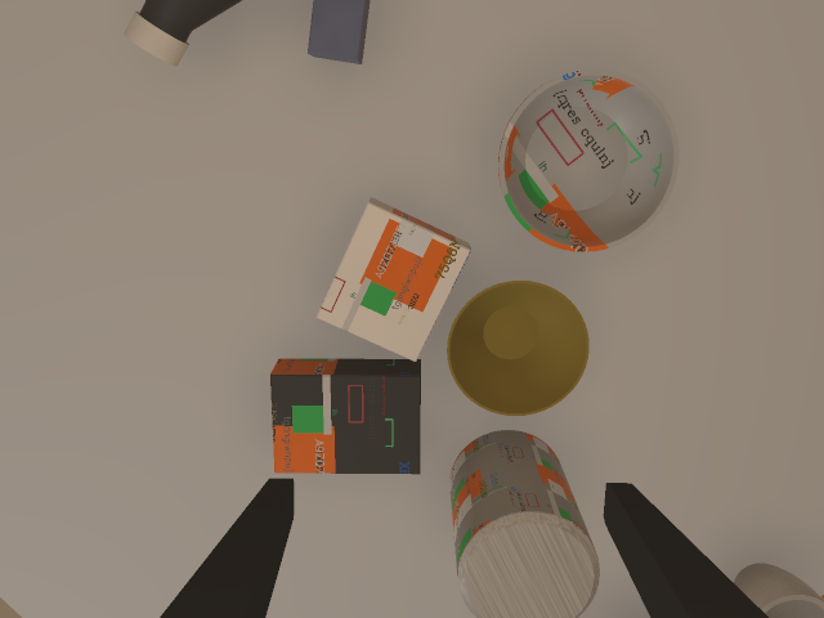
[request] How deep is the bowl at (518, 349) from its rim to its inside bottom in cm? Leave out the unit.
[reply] 3.4
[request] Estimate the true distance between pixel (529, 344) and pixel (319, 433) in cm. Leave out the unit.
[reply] 14.0
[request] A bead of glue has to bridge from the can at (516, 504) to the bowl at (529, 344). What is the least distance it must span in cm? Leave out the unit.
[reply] 2.3
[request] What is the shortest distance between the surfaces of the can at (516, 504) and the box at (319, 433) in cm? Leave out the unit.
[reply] 2.3
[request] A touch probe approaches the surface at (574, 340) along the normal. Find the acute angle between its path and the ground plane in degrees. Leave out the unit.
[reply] 29
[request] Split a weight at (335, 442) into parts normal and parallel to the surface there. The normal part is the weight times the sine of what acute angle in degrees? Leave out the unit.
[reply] 90
